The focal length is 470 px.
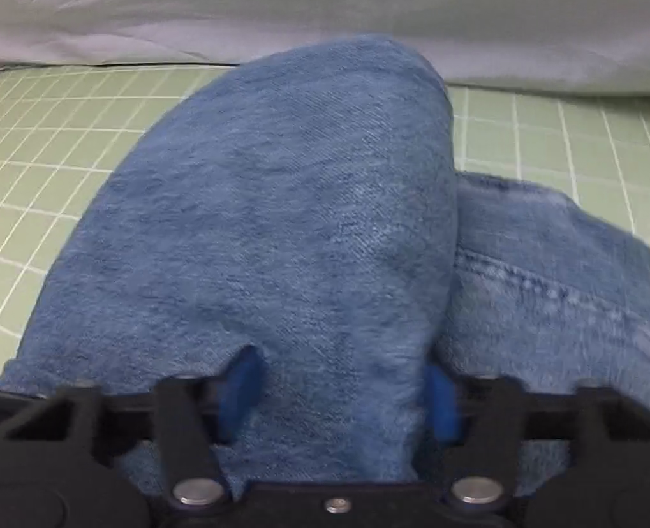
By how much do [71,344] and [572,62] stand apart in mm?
363

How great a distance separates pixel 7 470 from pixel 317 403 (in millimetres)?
87

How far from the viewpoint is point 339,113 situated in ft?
0.59

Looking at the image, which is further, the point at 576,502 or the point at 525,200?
the point at 525,200

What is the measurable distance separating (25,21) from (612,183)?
0.60 metres

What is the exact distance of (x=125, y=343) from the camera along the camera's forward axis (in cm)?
14.3

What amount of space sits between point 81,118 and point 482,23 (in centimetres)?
34.7

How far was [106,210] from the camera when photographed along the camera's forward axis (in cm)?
17.9

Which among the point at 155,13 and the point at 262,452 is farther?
the point at 155,13

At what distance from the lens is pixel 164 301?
0.15 metres

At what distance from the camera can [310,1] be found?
33.7 centimetres

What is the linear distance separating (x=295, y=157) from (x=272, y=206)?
22 mm

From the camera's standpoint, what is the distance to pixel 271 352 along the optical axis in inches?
5.35

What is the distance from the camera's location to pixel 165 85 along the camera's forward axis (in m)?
0.39

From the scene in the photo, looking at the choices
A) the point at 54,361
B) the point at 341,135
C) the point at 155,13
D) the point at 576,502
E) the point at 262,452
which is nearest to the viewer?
the point at 576,502

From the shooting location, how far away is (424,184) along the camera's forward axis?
162 mm

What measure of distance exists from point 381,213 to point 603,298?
9.2 cm

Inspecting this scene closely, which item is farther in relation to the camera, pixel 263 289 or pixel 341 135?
pixel 341 135

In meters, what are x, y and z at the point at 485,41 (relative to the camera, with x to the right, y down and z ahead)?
(0.122, -0.168, 0.317)

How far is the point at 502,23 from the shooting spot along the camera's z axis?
299mm

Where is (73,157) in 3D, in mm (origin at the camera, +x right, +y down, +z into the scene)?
(-204, -83, 337)

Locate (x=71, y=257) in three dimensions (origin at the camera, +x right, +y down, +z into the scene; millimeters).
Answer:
(-102, -1, 171)

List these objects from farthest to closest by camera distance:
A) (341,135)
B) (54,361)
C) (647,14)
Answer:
(647,14) → (341,135) → (54,361)
